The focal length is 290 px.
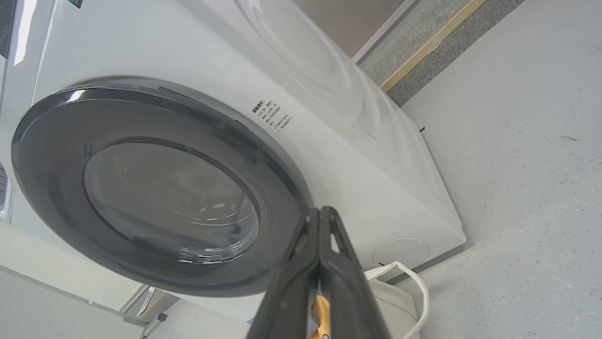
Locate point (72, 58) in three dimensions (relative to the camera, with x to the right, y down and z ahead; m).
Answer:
(-0.280, -0.136, 0.364)

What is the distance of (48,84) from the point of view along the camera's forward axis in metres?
0.391

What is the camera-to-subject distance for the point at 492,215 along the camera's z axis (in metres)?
0.545

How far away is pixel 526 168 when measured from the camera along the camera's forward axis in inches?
21.44

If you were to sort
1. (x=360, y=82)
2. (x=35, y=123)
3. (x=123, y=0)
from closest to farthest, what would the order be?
(x=123, y=0), (x=35, y=123), (x=360, y=82)

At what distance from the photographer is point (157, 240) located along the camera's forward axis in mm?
614

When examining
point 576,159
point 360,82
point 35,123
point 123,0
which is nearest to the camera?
point 123,0

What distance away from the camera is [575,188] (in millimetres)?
455

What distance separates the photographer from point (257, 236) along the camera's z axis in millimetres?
529

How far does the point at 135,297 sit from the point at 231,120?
7.361 ft

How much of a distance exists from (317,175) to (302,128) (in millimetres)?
85

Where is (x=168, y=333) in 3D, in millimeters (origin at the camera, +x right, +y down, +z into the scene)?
(-809, 1004, 1782)

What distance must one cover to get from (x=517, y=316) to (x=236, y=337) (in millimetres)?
1015

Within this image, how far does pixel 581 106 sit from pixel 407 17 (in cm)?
74.5

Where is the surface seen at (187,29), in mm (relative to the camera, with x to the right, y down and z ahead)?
(-126, -157, 331)

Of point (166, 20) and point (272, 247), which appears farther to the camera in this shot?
point (272, 247)

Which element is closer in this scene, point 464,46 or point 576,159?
point 576,159

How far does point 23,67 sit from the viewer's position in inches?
15.00

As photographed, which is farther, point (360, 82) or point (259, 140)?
point (360, 82)

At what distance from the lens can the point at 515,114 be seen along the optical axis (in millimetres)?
635

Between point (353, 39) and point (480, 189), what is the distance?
862mm

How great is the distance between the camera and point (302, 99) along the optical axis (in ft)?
1.263

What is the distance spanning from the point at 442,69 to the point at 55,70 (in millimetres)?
995
